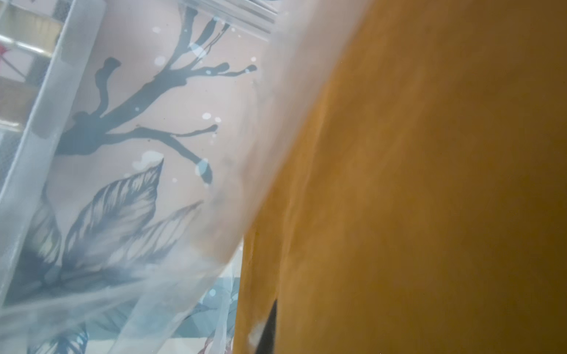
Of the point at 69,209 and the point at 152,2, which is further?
the point at 152,2

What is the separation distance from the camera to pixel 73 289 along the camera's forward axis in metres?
0.364

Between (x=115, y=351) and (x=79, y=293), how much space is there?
9.1cm

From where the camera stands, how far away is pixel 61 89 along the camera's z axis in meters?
0.315

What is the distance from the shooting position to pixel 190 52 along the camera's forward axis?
45.4 cm

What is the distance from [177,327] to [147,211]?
0.175 m

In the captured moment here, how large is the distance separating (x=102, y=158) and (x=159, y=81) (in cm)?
14.7

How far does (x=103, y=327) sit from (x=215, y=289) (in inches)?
6.04

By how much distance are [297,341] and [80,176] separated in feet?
1.419

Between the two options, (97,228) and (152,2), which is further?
(152,2)

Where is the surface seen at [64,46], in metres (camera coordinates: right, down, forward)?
(-0.252, -0.142, 0.295)

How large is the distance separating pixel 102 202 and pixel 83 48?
203 mm

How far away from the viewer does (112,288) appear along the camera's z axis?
379 millimetres

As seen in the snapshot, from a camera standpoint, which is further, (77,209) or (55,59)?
(77,209)

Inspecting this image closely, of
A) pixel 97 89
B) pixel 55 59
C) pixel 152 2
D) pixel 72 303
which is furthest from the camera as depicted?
pixel 152 2

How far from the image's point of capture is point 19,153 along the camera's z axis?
10.42 inches

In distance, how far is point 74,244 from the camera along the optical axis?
36.9 centimetres

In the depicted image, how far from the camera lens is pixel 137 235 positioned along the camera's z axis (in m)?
0.397

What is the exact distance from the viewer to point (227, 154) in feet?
1.504

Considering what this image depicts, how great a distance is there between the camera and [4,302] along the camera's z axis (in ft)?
1.114

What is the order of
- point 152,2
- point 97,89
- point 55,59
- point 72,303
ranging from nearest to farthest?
point 55,59
point 72,303
point 97,89
point 152,2

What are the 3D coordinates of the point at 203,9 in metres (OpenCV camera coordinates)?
(-0.150, -0.297, 0.466)

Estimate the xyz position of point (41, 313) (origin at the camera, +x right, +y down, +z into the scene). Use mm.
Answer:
(-319, 167, 350)
